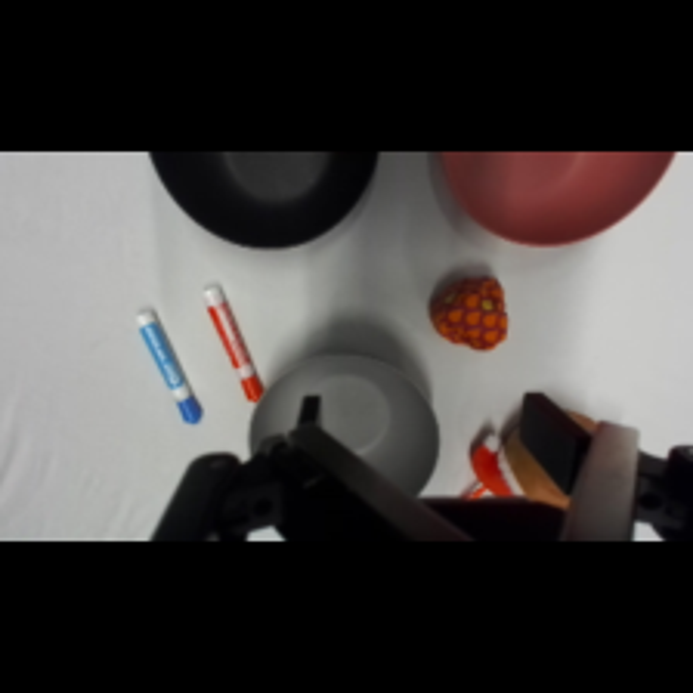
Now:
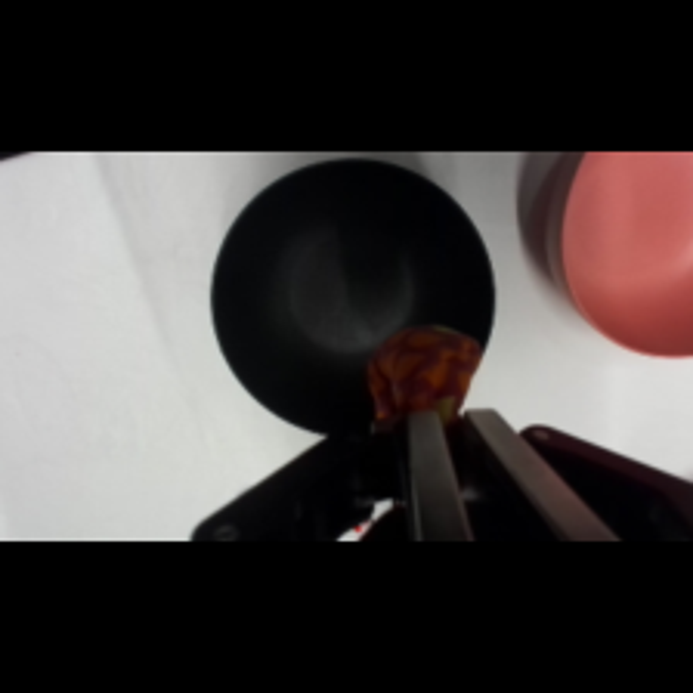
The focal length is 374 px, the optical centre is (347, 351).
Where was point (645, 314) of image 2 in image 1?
[514, 221]
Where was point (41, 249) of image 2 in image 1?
out of view
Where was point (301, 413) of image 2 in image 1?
[202, 215]
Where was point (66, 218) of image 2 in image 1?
out of view
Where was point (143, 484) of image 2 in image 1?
[55, 279]
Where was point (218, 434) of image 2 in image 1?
[134, 248]
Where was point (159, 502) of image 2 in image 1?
[66, 302]
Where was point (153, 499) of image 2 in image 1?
[61, 297]
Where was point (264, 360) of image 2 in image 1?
[184, 167]
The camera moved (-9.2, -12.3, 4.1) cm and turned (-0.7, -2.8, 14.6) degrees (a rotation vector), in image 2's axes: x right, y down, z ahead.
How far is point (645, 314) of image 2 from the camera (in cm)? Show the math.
In image 1: (514, 221)
Lens distortion: small
Without the rotation = (514, 221) rotated by (0.7, 2.8, -14.6) degrees = (497, 172)
Parallax in x = 497 − 645 = -148 px
Pixels from centre = 497 − 347 = 150 px
Depth = (focal length × move right − pixels from centre × move ahead) ÷ parallax = (374 × (-9.2) − 150 × 4.1) ÷ (-148) = (-3440.8 − 615) ÷ (-148) = -4055.8 ÷ (-148) = 27.4 cm
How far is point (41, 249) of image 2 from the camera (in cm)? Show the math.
In image 1: out of view, so can't triangulate
Estimated depth ≈ 28.0 cm
